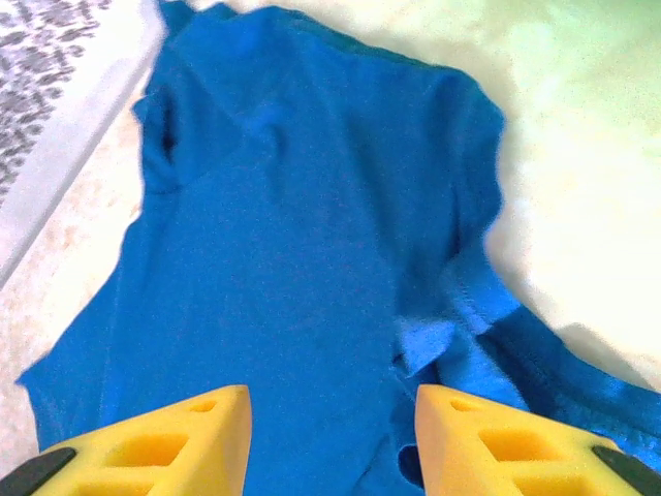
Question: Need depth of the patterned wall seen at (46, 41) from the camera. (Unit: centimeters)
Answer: 38cm.

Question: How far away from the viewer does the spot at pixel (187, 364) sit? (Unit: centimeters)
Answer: 33cm.

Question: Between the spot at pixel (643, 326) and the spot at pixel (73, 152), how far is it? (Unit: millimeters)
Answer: 582mm.

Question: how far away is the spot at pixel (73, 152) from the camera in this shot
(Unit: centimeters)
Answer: 50cm.

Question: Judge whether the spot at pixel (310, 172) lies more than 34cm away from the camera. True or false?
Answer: False.

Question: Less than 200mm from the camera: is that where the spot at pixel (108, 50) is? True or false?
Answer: False.

